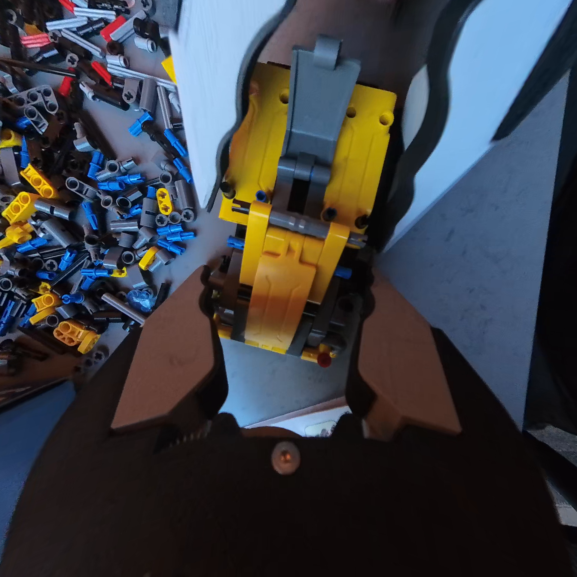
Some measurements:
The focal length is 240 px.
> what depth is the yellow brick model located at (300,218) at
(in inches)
3.8 inches.
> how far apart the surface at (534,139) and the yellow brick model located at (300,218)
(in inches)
6.4 inches.
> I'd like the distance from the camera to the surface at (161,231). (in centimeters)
14.4 centimeters.
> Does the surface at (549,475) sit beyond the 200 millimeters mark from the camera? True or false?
True.
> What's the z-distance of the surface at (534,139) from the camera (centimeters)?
14.5 centimeters.
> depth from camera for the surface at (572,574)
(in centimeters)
4.0 centimeters.
